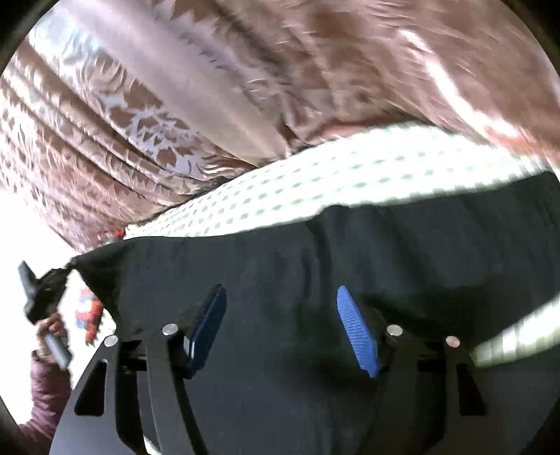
How far back from the lens is the spot at (225, 275), in centimeters? A rough figure will do. Spell it out.
Answer:
Twenty-four centimetres.
Q: distance between the spot at (225, 275) and the spot at (355, 276), in centimeters? A rough figure will do. Spell it out.
Answer:
Fifteen centimetres.
So how far away from us is the spot at (154, 177) in this picture, in centimeters? A rough figure will do. Spell it out.
Answer:
Thirty-eight centimetres.
